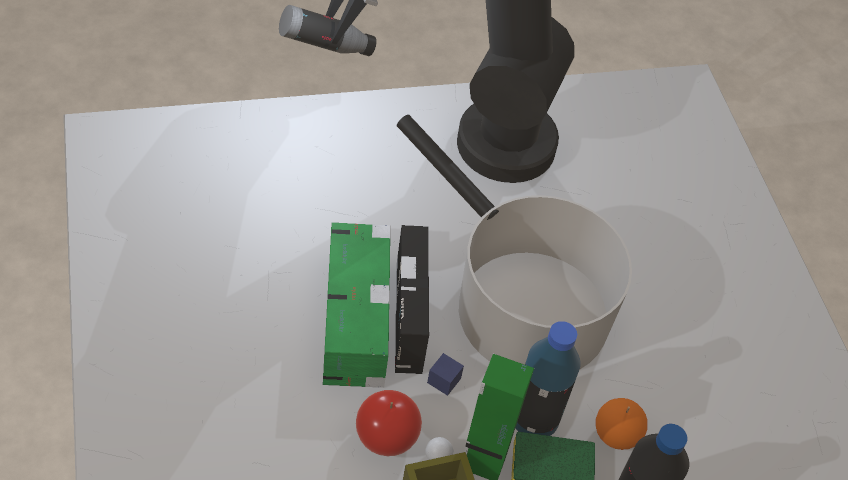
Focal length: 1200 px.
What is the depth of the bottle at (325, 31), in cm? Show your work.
Actual size ~ 14.1 cm
Edge pixels: (280, 18), (374, 47)
Apparent size = sqrt((374 - 280)**2 + (47 - 18)**2) = 98 px
Depth = focal length * actual size / apparent size = 1200 * 14.1 / 98 = 172.7 cm
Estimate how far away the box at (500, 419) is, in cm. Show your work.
Actual size ~ 4.7 cm
Edge pixels: (474, 411), (516, 424)
Apparent size = sqrt((516 - 474)**2 + (424 - 411)**2) = 44 px
Depth = focal length * actual size / apparent size = 1200 * 4.7 / 44 = 128.2 cm
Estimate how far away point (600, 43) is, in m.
3.09
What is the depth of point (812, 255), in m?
2.71
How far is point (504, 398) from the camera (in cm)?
124.1
